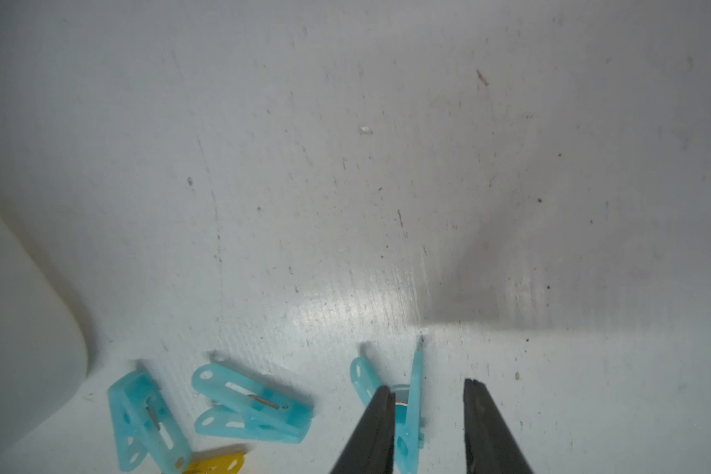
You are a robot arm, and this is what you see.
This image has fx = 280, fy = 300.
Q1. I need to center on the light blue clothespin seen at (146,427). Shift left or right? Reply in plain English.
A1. Relative to my fingers, the light blue clothespin seen at (146,427) is on my left.

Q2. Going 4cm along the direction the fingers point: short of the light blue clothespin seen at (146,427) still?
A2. Nope

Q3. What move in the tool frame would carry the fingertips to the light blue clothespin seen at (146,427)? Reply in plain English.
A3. In the gripper's frame, the offset from the fingertips to the light blue clothespin seen at (146,427) is 12.7cm to the left, 5.4cm down and 1.9cm forward.

